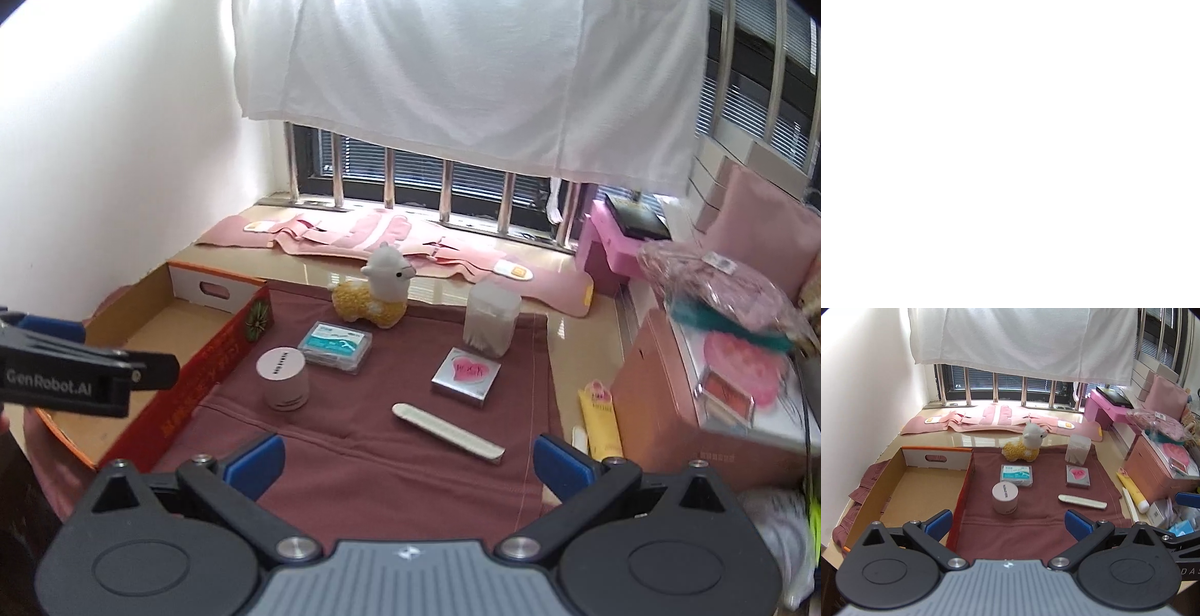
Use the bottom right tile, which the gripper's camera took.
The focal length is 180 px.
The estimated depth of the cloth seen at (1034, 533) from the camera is 0.35m.
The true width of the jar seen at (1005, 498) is 0.05m.
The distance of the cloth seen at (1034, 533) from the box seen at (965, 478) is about 0.19m.
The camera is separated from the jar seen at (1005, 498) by 0.36m.
